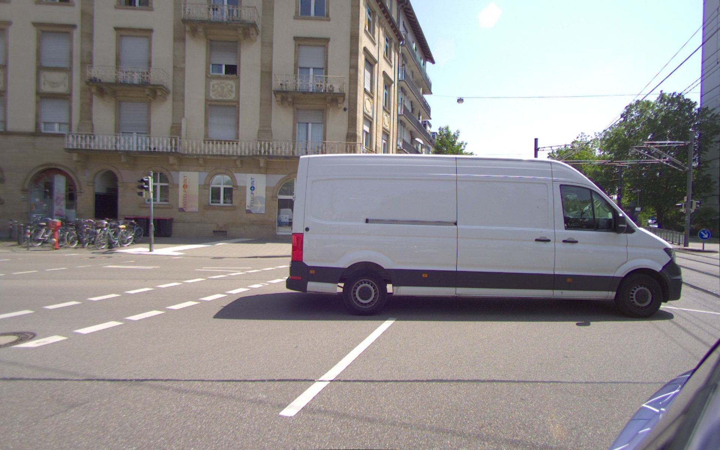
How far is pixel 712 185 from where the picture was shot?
55.3 metres

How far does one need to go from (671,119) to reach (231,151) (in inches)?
2562

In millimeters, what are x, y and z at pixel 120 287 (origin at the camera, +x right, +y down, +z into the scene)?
(-4968, 1368, 7876)

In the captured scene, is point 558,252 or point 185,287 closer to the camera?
point 558,252

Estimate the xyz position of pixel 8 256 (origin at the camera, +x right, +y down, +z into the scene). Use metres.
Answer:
(-12.68, 1.26, 13.63)

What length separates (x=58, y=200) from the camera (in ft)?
70.1

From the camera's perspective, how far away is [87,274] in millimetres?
9753

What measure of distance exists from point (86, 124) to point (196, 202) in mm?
7379

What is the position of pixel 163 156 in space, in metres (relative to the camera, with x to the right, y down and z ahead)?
(-10.71, -3.46, 20.82)

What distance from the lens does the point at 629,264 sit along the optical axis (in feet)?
19.4

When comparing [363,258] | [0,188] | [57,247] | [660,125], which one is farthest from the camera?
[660,125]

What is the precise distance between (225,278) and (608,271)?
7.98 m

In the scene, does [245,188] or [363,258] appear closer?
[363,258]

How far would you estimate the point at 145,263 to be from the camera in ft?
41.2

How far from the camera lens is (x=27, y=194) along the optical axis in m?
21.0

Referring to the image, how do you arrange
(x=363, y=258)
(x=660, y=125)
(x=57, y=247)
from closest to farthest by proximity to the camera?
(x=363, y=258), (x=57, y=247), (x=660, y=125)

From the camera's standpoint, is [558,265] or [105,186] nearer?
[558,265]

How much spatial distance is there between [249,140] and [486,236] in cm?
1797

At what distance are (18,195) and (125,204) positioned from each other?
19.2 ft

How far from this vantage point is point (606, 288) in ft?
19.6

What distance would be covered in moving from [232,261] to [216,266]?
1932 mm

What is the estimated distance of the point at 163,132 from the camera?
2135cm

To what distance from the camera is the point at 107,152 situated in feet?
66.2
